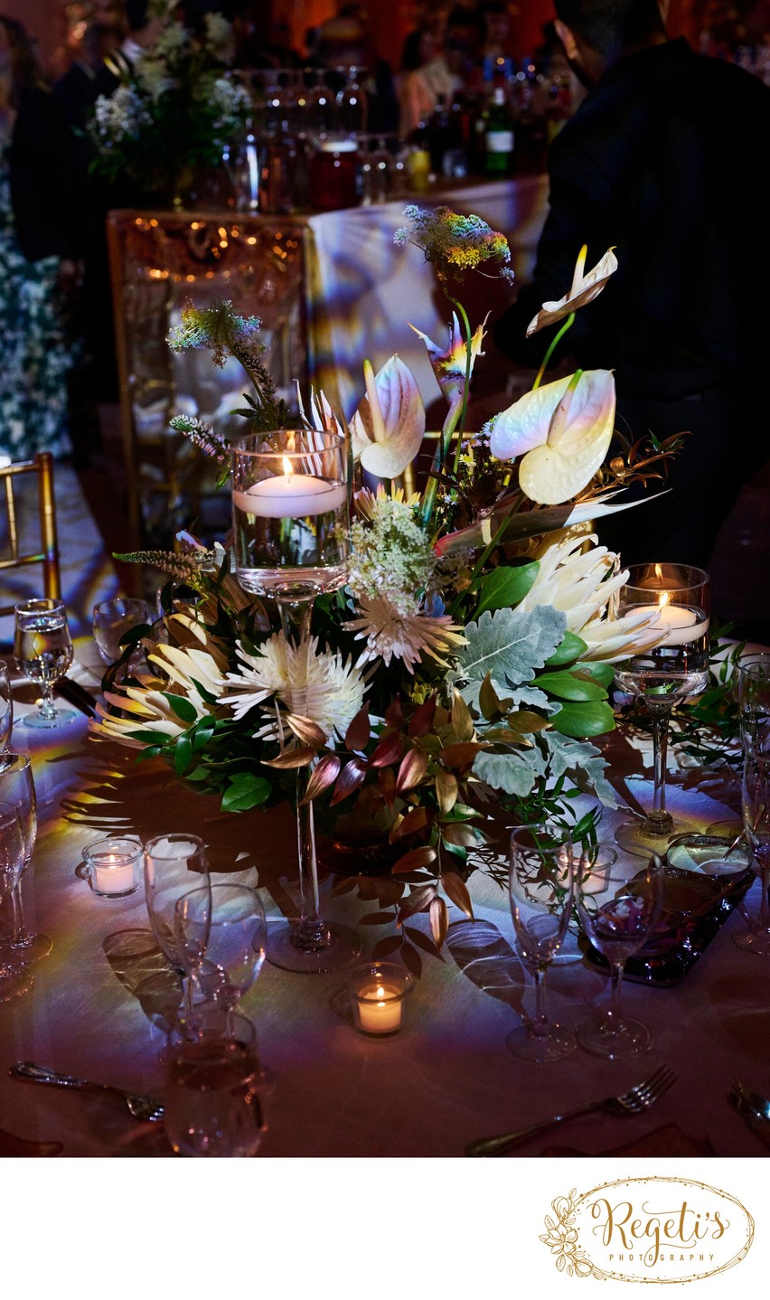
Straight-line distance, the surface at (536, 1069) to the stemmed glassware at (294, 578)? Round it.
0.5 meters
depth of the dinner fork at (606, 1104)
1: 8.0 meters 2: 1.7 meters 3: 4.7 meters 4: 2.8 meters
2: 1.7 meters
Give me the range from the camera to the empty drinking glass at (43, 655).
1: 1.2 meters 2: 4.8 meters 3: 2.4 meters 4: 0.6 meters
3: 2.4 meters
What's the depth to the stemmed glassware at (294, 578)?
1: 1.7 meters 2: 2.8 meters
1: 1.7 meters
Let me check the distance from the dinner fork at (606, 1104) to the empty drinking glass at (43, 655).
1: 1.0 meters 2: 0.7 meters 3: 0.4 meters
1: 1.0 meters
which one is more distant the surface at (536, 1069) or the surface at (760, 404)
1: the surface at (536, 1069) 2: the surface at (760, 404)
2: the surface at (760, 404)
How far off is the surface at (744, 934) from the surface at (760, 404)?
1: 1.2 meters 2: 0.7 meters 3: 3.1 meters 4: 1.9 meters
4: 1.9 meters
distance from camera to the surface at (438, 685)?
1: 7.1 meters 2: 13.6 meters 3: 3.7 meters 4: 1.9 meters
4: 1.9 meters
